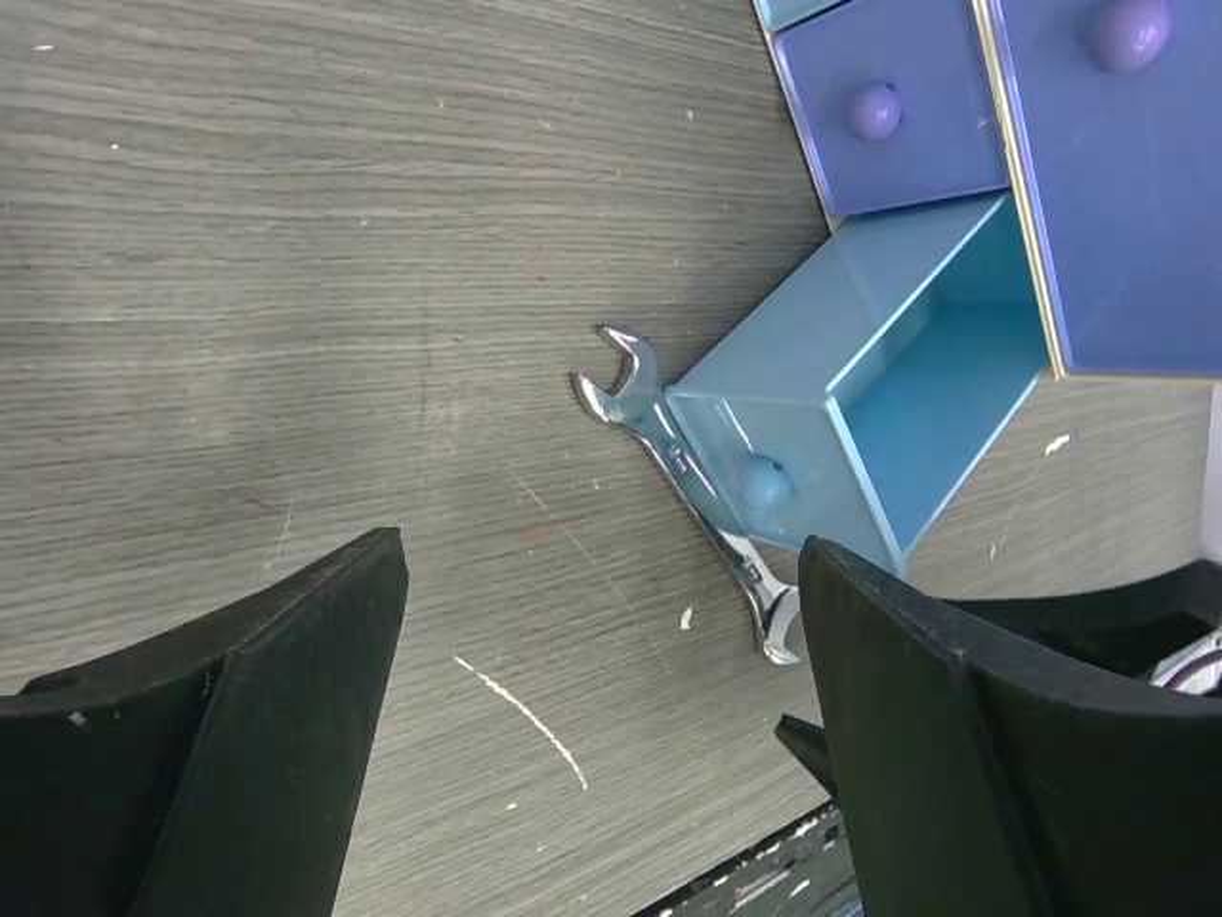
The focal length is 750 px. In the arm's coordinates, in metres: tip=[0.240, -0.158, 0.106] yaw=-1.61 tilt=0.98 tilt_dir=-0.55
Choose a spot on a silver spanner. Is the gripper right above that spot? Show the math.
Silver spanner: pixel (638, 409)
Spot straight below the gripper: (419, 499)
Offset right in the picture ≈ 0.081 m
Offset up in the picture ≈ 0.027 m
Picture right, in the arm's axes = (cos(yaw), sin(yaw)) = (cos(-1.61), sin(-1.61)) = (-0.039, -0.999)
Picture up, in the arm's axes = (-sin(yaw), cos(yaw)) = (0.999, -0.039)
Move = offset right × picture right + offset up × picture up = 0.081 × (-0.039, -0.999) + 0.027 × (0.999, -0.039) = (0.024, -0.082) m
Goal = tip + move = (0.240, -0.158) + (0.024, -0.082) = (0.264, -0.240) m
Distance to move = √(0.024² + (-0.082)²) = 0.085 m
Lined up (within 0.02 m)? 0.085 ≥ 0.02, so no
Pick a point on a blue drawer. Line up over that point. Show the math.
Blue drawer: pixel (808, 409)
Spot straight below the gripper: (419, 499)
Offset right in the picture ≈ 0.090 m
Offset up in the picture ≈ 0.028 m
Picture right, in the arm's axes = (cos(yaw), sin(yaw)) = (cos(-1.61), sin(-1.61)) = (-0.039, -0.999)
Picture up, in the arm's axes = (-sin(yaw), cos(yaw)) = (0.999, -0.039)
Move = offset right × picture right + offset up × picture up = 0.090 × (-0.039, -0.999) + 0.028 × (0.999, -0.039) = (0.024, -0.091) m
Goal = tip + move = (0.240, -0.158) + (0.024, -0.091) = (0.264, -0.249) m
Distance to move = √(0.024² + (-0.091)²) = 0.094 m
Lined up to begin with (within 0.02 m)? 0.094 ≥ 0.02, so no
